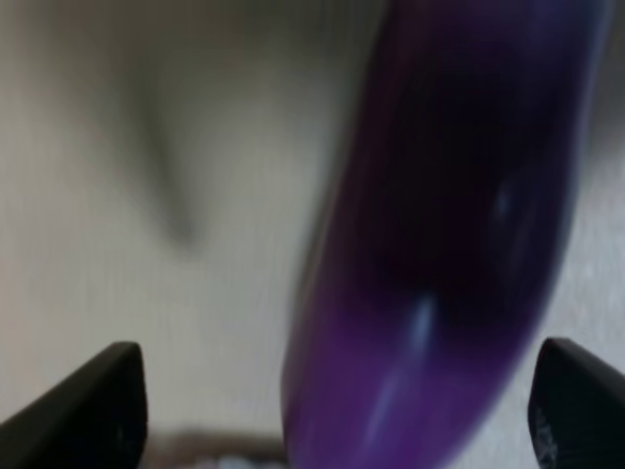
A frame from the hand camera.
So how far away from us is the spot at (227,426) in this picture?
186 mm
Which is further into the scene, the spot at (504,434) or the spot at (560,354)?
the spot at (504,434)
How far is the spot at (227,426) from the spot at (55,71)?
114 mm
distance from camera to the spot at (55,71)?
133 mm
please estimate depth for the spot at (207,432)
187 mm
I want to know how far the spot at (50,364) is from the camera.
172 mm
